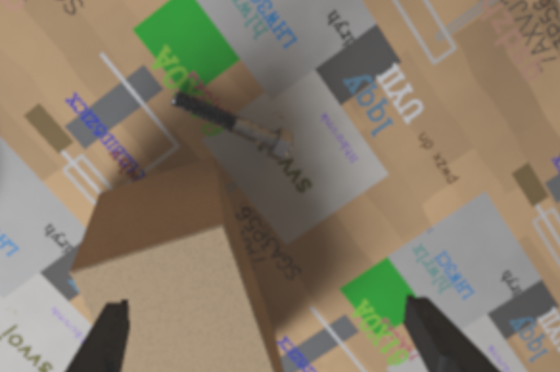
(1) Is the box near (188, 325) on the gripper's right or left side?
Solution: Left.
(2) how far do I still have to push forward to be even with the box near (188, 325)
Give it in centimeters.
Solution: About 2.6 cm.
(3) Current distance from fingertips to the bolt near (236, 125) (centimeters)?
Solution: About 9.5 cm.
